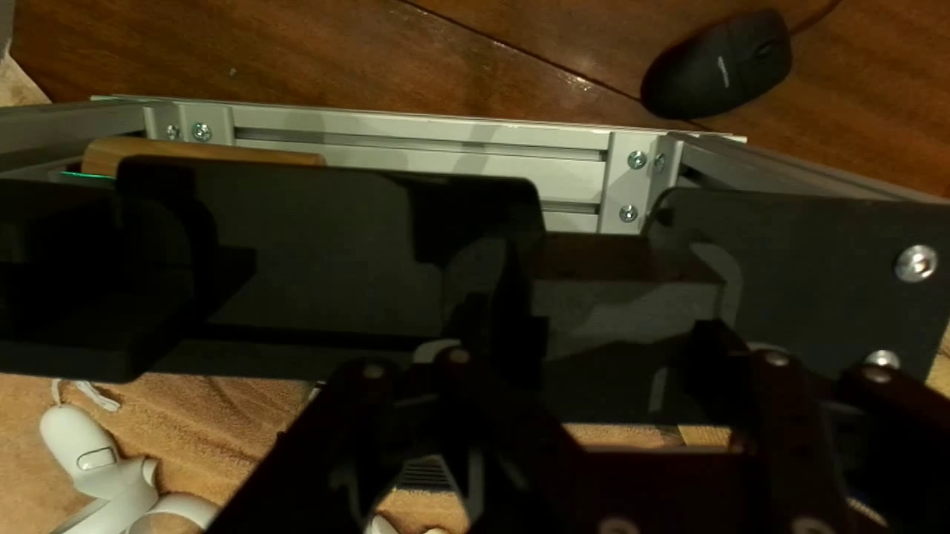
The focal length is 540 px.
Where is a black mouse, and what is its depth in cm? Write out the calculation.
Position in the image: (717, 71)
Edges: (699, 33), (735, 107)
Size in the image = sqrt((735 - 699)**2 + (107 - 33)**2) = 82 px
Real size ~ 6.0 cm
Distance from the camera = focal length * real size / size in the image = 540 * 6.0 / 82 = 39.5 cm
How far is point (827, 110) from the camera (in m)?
0.43
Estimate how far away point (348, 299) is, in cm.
19.4
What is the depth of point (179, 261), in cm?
17.7
